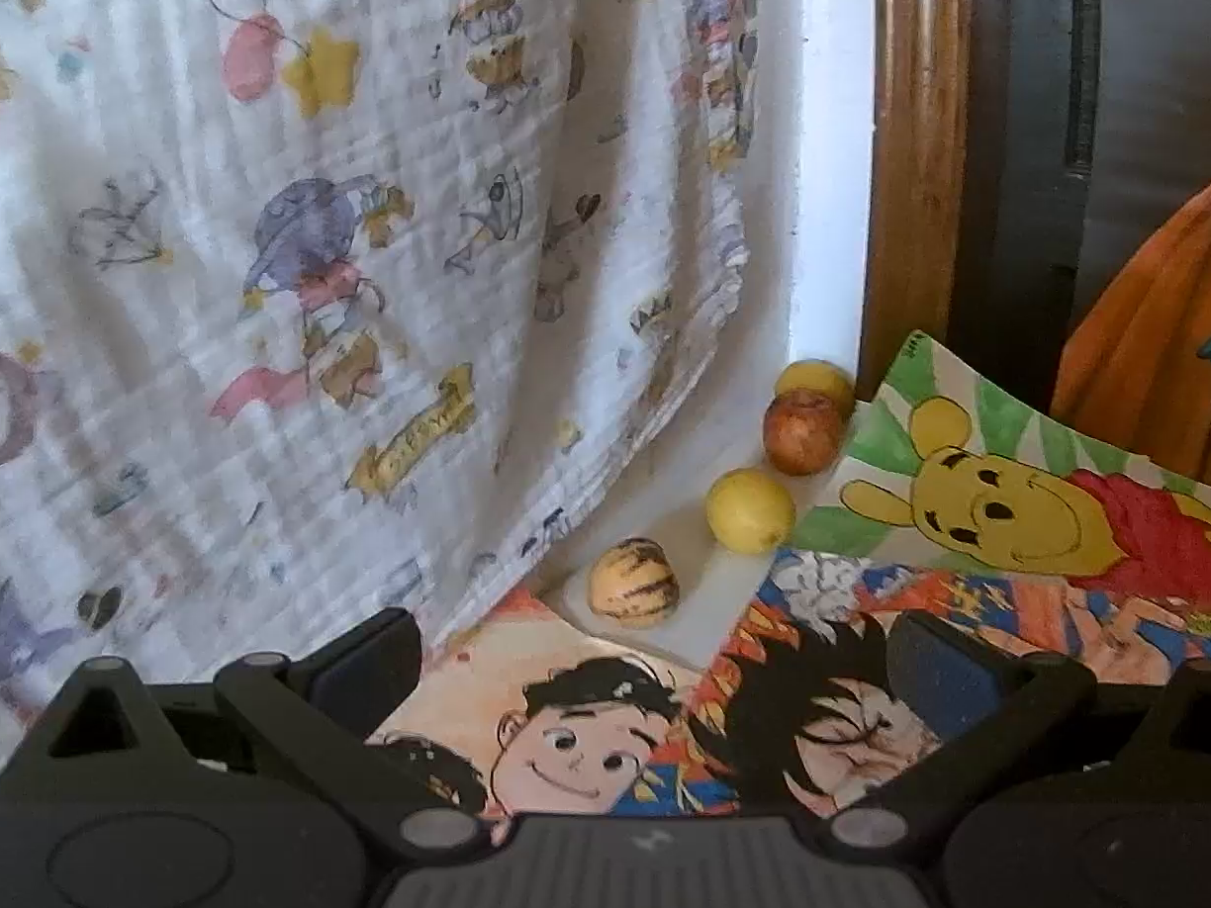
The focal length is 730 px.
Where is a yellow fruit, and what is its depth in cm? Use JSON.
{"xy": [749, 507], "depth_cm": 47.0}
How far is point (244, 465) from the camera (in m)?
0.228
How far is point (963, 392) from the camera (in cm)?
59.6
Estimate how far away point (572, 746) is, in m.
0.350
